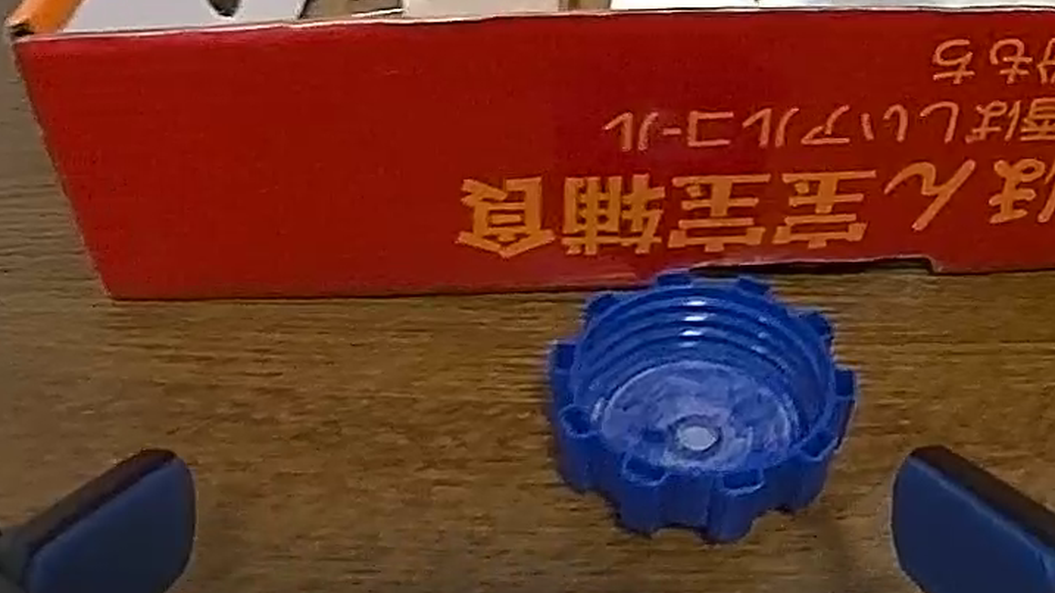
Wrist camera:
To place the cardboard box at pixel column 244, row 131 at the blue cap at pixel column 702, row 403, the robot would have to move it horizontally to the right in the image.
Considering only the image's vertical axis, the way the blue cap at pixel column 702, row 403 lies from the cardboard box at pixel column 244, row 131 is down.
